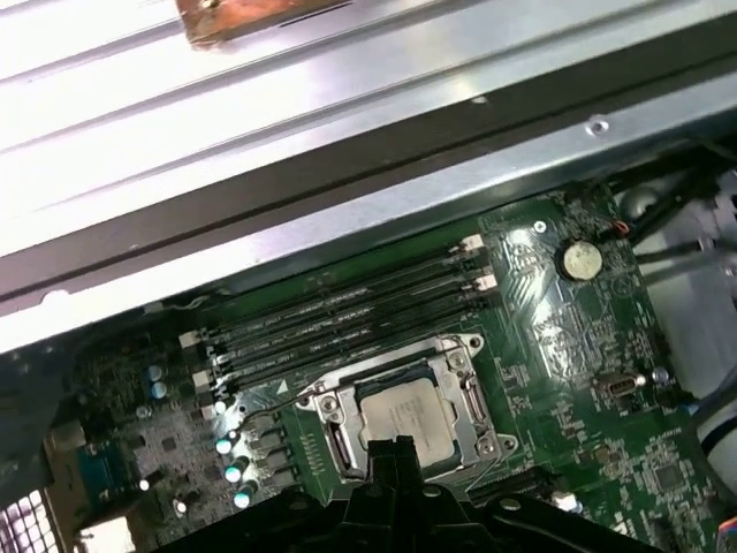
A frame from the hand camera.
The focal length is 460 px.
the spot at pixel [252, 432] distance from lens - 23.6 cm
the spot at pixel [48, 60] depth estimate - 26.2 cm
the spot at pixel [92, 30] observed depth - 26.3 cm
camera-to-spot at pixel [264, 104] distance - 26.6 cm
